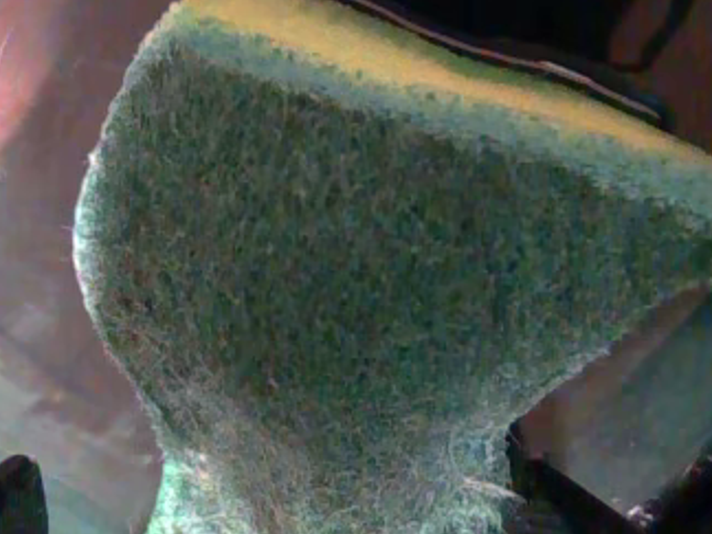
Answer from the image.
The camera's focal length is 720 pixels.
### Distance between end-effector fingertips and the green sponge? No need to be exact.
5 centimeters

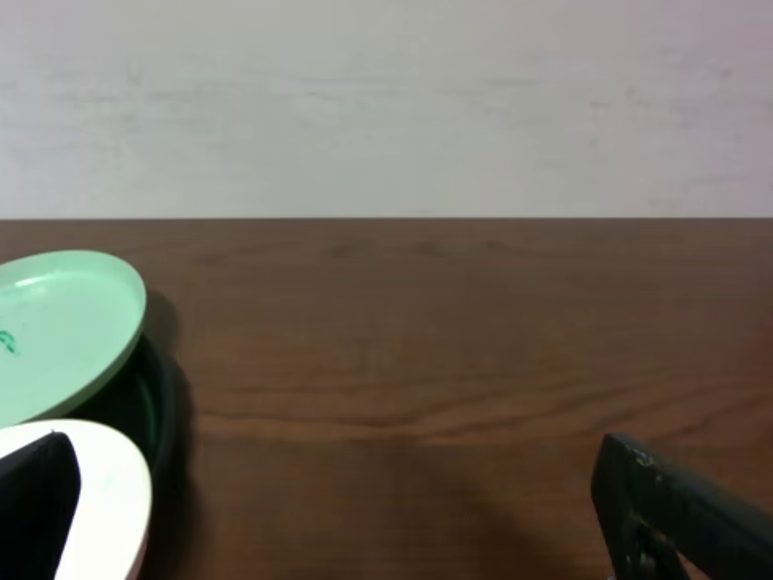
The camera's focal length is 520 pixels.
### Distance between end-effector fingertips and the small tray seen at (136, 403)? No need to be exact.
29 centimeters

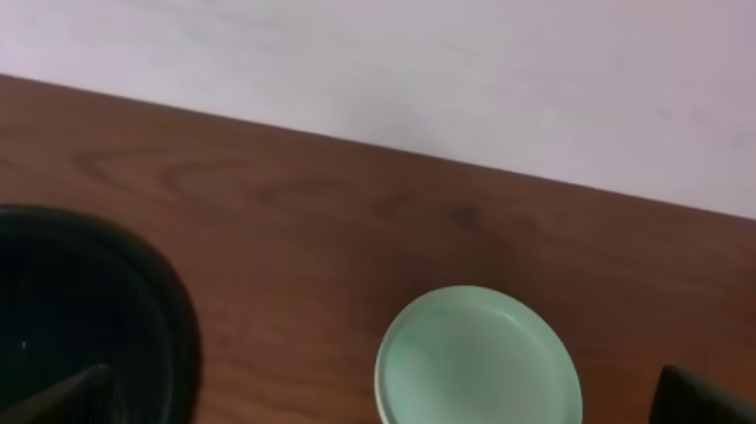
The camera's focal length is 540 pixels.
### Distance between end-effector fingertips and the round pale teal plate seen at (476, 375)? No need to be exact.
43 centimeters

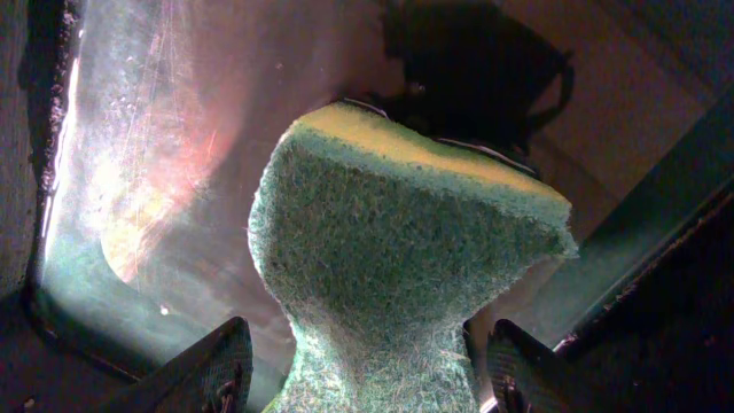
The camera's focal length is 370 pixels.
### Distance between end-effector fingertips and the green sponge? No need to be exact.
4 centimeters

